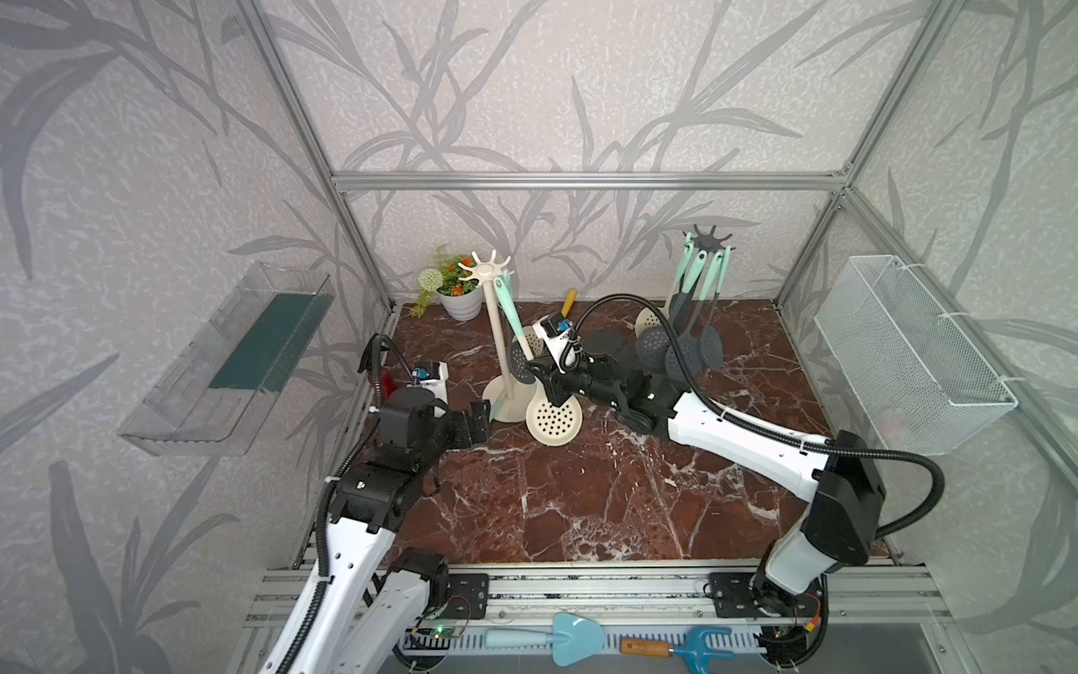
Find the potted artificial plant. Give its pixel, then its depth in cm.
(460, 299), 109.0 cm
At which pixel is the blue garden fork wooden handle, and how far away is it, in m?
(694, 654), 0.683 m
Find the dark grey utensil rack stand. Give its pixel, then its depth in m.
(715, 243), 0.775 m
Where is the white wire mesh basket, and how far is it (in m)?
(926, 379), 0.630 m
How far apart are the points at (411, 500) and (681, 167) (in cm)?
87.9
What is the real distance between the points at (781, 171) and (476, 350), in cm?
86.7
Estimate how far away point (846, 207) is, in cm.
96.1
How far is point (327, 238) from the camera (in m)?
0.984
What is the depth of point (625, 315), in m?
1.204
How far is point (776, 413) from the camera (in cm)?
99.7
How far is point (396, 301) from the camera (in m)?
1.257
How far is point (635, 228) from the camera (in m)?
1.090
